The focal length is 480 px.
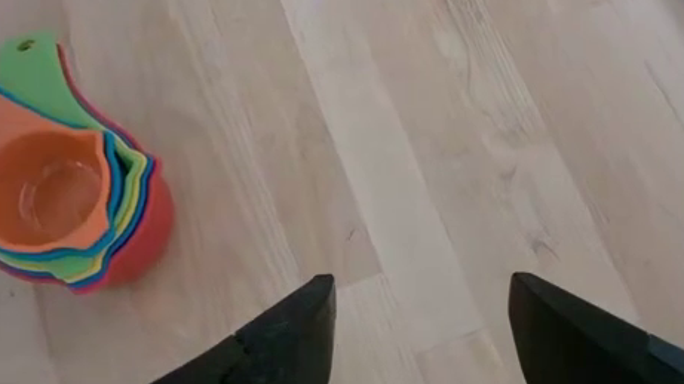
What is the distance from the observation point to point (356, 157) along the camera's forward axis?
312 mm

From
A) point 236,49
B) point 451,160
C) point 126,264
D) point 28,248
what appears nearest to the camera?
point 28,248

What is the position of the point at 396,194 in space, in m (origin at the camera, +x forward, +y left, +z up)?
(0.305, -0.035, -0.002)

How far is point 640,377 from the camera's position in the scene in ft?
0.19

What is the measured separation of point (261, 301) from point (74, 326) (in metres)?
0.10

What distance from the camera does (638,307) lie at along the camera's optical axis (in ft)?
0.93

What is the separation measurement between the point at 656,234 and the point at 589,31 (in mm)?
156

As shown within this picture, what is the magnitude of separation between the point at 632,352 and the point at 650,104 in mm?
331

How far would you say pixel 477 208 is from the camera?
0.30 meters

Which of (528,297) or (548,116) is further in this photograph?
(548,116)

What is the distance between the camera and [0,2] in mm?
342

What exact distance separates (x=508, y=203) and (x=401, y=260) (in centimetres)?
7.9

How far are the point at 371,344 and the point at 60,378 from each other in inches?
6.75

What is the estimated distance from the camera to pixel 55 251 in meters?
0.22

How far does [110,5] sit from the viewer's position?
0.34 m

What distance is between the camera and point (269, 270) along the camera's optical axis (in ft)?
0.95

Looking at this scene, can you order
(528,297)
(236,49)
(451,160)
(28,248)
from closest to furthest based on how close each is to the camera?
(528,297) < (28,248) < (451,160) < (236,49)

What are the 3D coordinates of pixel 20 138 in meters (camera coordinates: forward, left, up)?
(0.237, 0.151, 0.025)

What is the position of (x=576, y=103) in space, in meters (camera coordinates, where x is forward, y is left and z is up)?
(0.328, -0.164, 0.062)

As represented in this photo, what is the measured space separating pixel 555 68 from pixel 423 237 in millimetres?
160

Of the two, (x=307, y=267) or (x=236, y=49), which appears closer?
(x=307, y=267)

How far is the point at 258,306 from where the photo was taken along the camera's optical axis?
0.28 m
